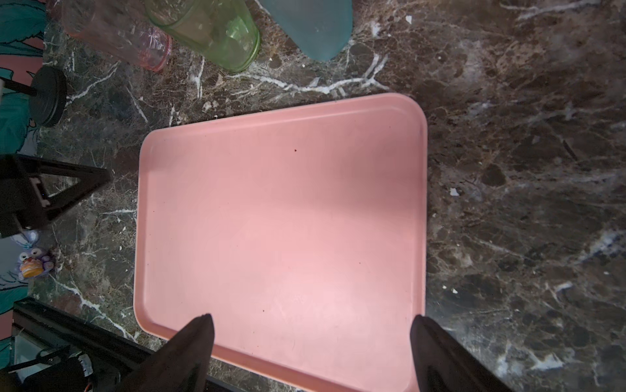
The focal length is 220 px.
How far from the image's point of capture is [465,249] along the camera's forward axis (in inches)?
7.30

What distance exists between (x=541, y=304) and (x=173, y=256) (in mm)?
397

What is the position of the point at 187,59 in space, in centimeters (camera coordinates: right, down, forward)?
(-17.7, -19.4, 31.7)

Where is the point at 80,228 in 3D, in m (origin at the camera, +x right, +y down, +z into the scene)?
(-0.428, 0.044, 0.409)

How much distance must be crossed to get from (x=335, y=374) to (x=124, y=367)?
1.146ft

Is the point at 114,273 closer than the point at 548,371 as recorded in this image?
No

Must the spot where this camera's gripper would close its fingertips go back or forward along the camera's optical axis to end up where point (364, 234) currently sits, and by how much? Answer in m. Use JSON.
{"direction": "forward", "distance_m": 0.119}

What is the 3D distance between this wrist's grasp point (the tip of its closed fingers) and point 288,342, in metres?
0.175

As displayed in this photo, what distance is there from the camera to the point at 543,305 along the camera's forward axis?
16.6cm

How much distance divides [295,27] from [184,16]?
0.098 m

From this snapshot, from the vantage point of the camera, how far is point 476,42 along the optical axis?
0.615 feet

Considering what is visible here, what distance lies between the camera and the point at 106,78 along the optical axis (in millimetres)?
391

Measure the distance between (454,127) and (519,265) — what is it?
0.380 feet

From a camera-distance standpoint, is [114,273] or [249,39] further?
[114,273]

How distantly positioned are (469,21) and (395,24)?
6.1cm

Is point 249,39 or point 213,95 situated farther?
point 213,95

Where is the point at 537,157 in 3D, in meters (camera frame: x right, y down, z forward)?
(0.177, -0.033, 0.170)

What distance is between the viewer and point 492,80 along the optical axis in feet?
0.598

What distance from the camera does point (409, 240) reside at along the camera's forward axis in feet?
0.652

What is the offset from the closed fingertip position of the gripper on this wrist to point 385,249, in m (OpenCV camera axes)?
(0.071, -0.010, 0.112)

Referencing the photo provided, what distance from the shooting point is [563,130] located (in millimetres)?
165

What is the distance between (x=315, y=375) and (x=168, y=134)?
0.344 m

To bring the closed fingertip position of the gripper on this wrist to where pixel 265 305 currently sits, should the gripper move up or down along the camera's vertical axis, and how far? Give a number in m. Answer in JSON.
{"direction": "down", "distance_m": 0.060}

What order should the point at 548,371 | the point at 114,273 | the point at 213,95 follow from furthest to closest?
the point at 114,273 > the point at 213,95 > the point at 548,371

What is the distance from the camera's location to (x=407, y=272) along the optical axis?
7.81 inches

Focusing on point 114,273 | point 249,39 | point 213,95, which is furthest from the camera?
point 114,273

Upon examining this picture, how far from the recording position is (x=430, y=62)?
0.657 ft
